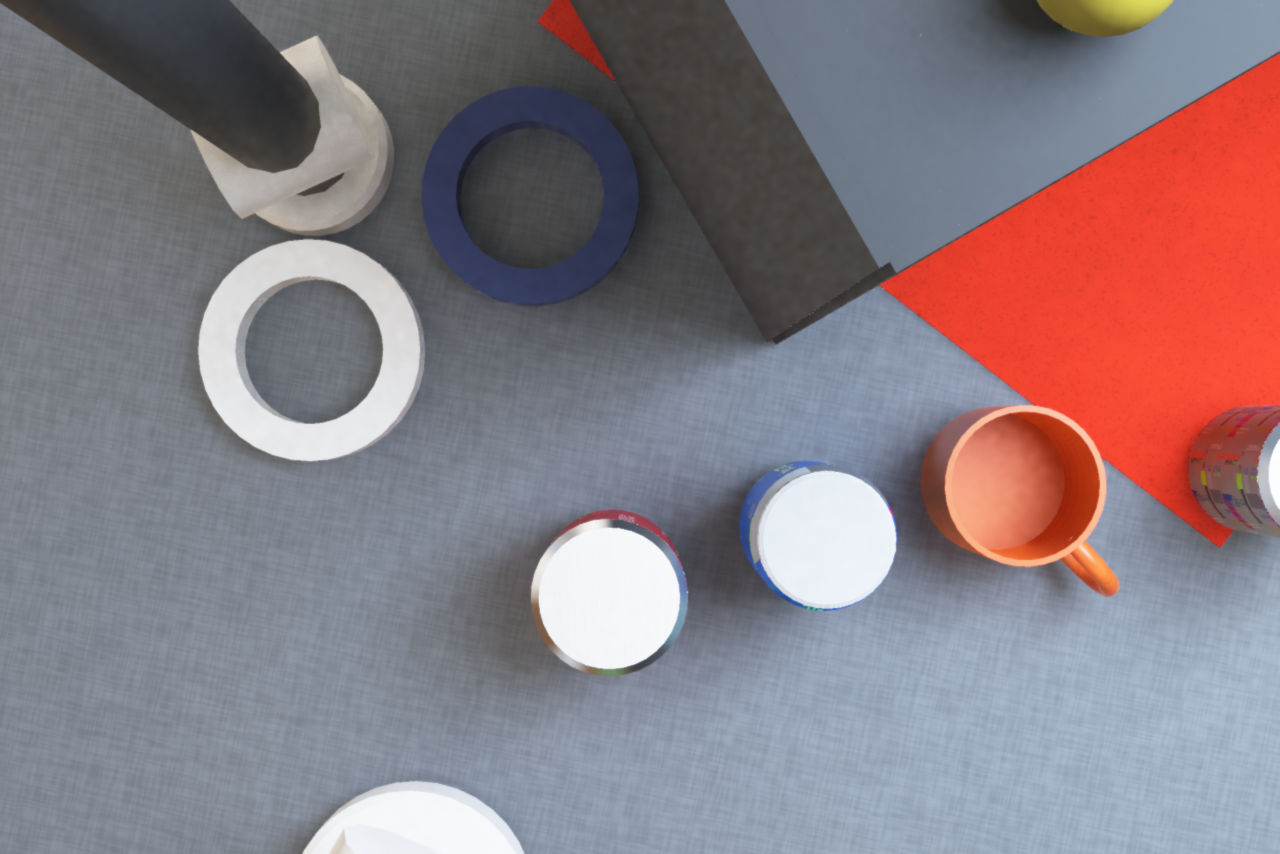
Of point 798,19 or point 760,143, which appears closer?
point 798,19

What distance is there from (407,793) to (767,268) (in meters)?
0.351

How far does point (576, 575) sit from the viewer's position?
906 millimetres

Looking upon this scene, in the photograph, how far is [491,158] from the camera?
3.332 ft

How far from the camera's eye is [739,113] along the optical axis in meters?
0.633

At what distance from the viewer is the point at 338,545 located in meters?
1.016

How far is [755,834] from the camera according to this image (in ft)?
3.332

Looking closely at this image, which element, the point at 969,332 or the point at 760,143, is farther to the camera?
the point at 969,332

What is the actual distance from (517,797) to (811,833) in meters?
0.156

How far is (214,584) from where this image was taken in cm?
101.6

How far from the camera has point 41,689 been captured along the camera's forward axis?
39.99 inches

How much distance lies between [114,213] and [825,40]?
58.0cm

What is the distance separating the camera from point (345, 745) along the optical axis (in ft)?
3.332

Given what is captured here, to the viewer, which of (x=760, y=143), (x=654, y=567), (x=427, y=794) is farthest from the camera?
(x=427, y=794)

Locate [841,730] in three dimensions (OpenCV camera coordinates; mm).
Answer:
(106, 159, 1016)

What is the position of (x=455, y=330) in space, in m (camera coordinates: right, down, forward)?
(-0.097, -0.051, 1.016)

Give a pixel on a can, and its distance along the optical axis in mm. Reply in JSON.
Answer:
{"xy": [610, 593], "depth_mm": 906}

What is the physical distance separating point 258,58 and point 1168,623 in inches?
22.08
